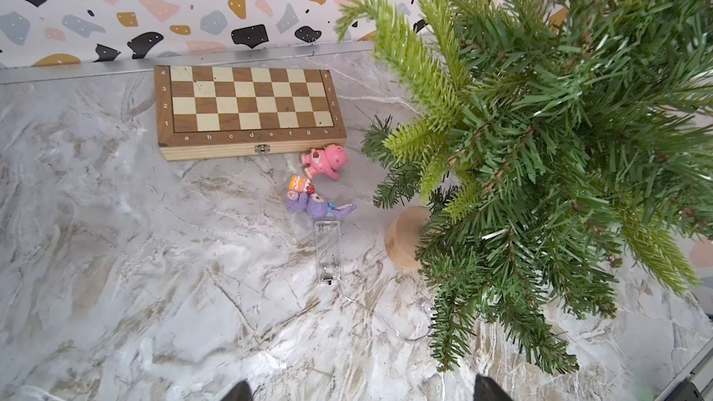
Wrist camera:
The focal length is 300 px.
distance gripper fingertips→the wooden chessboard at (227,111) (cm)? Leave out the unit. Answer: 40.1
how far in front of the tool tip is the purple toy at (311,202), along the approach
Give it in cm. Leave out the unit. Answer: 29.5
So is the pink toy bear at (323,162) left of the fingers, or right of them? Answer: left
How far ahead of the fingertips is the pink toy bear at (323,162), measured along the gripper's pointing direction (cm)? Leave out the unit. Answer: 34.9
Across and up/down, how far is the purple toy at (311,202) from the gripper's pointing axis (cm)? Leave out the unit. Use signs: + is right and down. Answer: -7.2, 5.9
